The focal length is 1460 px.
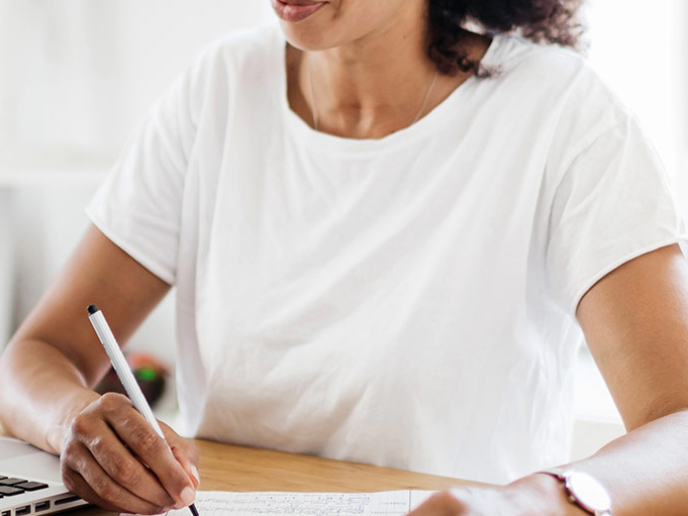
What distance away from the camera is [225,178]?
1465 millimetres

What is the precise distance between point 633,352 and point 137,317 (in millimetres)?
526

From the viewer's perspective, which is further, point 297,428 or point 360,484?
point 297,428

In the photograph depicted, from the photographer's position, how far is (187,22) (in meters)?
2.57

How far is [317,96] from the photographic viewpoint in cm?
149

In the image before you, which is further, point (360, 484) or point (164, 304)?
point (164, 304)

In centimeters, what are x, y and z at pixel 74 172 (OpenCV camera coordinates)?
(-45, -14, 243)

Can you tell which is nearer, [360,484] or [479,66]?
[360,484]

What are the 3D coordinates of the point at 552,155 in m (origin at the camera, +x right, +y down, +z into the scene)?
(0.18, -0.09, 1.33)

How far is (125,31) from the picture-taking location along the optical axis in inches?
105

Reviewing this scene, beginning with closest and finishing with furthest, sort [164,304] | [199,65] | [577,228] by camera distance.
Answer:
[577,228], [199,65], [164,304]

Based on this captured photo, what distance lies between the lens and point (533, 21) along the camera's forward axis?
4.88ft

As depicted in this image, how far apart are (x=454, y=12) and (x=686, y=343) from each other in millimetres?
456

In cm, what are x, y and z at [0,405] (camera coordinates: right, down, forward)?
(-30, 13, 125)

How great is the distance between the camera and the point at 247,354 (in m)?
1.41

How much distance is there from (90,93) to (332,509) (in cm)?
185

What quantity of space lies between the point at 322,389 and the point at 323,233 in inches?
5.8

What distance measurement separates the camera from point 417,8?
146 cm

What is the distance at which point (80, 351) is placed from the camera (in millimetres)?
1381

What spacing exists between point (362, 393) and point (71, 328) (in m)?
0.28

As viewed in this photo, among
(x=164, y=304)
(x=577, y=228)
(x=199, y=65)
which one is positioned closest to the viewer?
(x=577, y=228)

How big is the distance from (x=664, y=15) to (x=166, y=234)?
1106mm

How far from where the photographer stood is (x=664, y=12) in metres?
2.30
